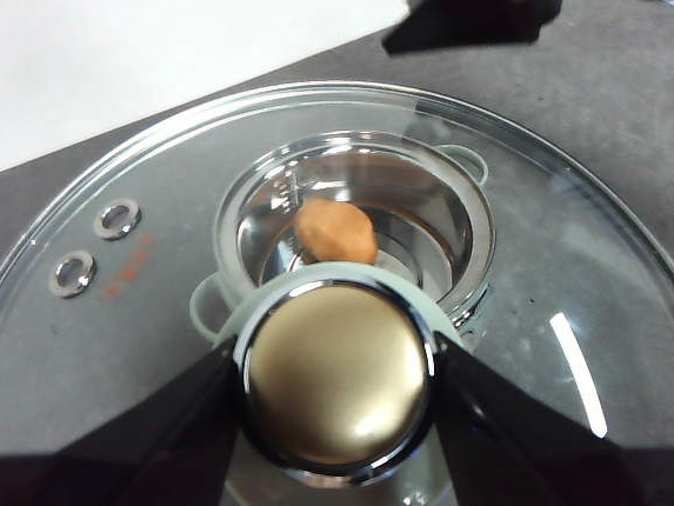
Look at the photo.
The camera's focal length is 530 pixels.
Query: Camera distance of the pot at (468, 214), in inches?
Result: Around 18.5 in.
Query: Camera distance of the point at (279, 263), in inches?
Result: Around 20.8 in.
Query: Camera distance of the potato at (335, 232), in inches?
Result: Around 18.2 in.
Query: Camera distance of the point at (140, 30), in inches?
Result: Around 26.8 in.
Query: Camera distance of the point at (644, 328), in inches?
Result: Around 21.0 in.
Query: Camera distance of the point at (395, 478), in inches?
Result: Around 4.6 in.
